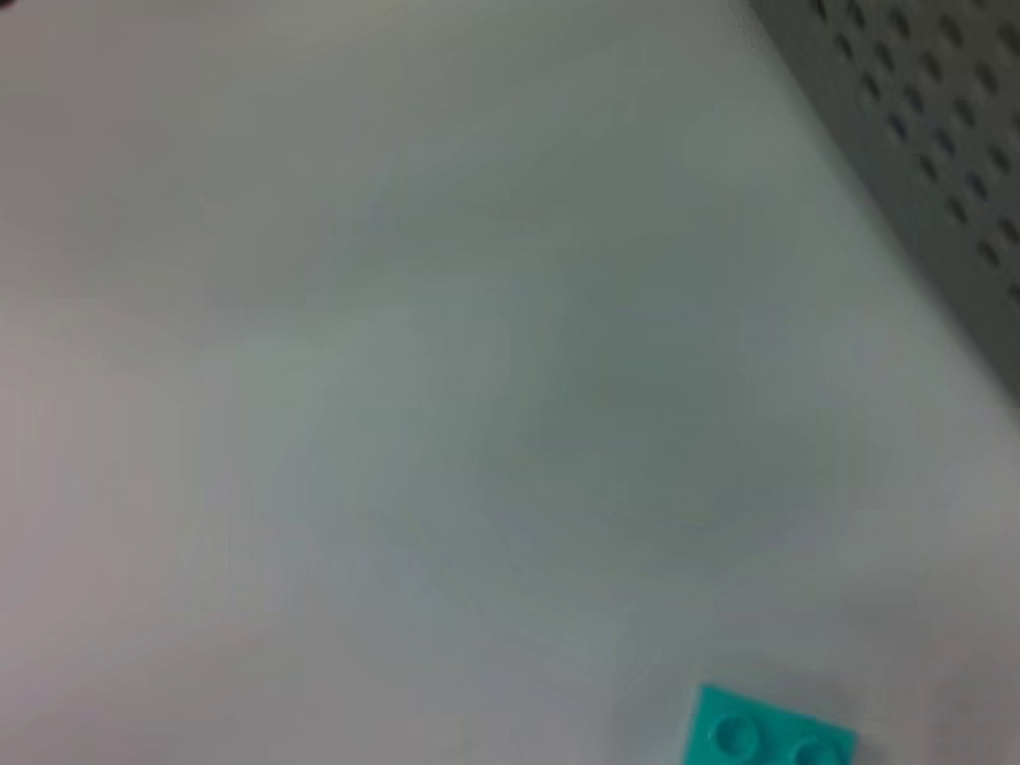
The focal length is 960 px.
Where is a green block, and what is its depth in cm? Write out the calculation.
Position in the image: (735, 732)
Edge pixels: (692, 725), (831, 725)
Size in the image = 831 - 692 = 139 px
Real size ≈ 2.8 cm
Distance = focal length · real size / size in the image = 960 · 2.8 / 139 = 19.3 cm
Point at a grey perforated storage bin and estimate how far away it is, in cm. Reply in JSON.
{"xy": [912, 80], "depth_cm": 17.7}
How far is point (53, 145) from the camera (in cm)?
25.7
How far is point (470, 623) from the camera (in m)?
0.214
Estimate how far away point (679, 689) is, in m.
0.207
